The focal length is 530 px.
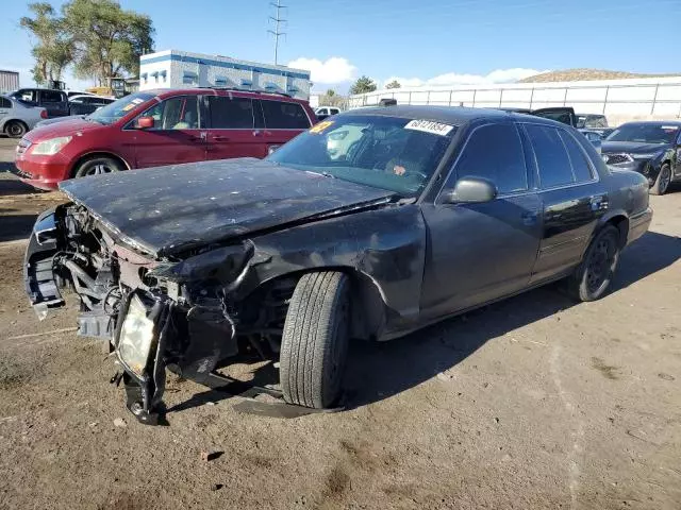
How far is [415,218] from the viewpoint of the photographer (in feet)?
10.2

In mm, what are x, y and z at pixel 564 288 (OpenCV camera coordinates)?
(2106, 315, 4949)

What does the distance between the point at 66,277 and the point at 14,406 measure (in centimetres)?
92

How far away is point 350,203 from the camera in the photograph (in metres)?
2.95

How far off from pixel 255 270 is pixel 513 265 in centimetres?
206

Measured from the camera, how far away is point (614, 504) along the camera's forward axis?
2.40 m

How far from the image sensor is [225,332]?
2498 millimetres

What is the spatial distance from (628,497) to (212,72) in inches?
792

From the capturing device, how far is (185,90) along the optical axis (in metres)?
8.07

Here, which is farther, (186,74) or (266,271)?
(186,74)

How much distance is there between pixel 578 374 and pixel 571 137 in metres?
2.11

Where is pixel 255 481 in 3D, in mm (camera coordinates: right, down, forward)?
(-382, 1025, 2375)

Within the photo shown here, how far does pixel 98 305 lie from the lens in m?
2.95

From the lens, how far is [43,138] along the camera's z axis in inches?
283

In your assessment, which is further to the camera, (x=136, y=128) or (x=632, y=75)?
(x=632, y=75)

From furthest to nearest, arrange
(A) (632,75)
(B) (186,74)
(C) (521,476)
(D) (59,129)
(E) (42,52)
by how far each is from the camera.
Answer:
(A) (632,75) > (E) (42,52) > (B) (186,74) > (D) (59,129) > (C) (521,476)

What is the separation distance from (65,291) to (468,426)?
267 centimetres

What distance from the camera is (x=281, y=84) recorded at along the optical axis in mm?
20938

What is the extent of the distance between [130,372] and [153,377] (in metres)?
0.14

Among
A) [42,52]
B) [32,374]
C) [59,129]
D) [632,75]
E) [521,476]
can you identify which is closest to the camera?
[521,476]

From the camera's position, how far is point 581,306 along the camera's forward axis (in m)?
4.91

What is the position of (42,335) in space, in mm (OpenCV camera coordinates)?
(-2014, 542, 3551)

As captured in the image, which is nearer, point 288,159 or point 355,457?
point 355,457
